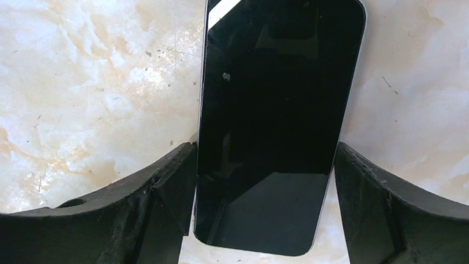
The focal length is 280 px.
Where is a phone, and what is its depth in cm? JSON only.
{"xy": [285, 27], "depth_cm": 12.7}
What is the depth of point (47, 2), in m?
0.13
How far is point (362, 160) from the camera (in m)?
0.12
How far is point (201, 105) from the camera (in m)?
0.14
